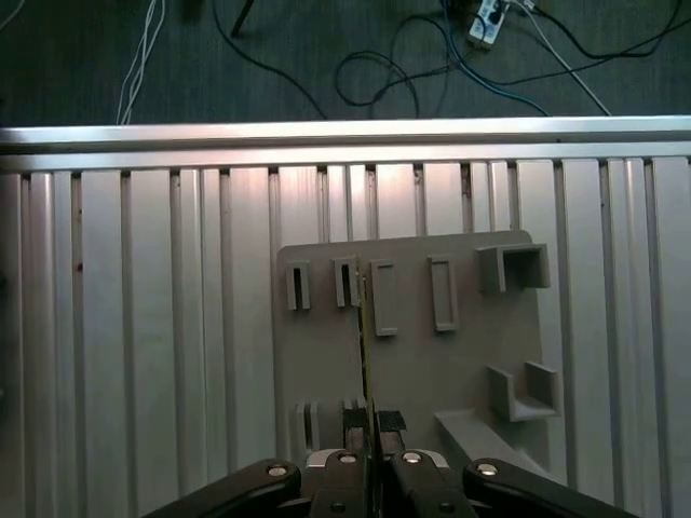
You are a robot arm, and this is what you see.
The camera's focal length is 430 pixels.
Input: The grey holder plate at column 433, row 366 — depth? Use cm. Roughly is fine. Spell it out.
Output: thirty-four centimetres
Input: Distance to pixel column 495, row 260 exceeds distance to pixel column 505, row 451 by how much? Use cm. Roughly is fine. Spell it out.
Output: four centimetres
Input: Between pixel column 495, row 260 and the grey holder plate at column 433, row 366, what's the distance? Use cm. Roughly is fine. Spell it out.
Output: ten centimetres
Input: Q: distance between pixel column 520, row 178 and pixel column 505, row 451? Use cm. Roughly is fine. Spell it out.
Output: twenty-two centimetres
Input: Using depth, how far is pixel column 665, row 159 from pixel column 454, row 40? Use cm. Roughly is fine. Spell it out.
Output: one hundred two centimetres
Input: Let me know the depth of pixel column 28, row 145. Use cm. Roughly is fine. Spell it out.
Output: thirty-four centimetres
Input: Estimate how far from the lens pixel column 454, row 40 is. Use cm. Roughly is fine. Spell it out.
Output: one hundred twenty-two centimetres
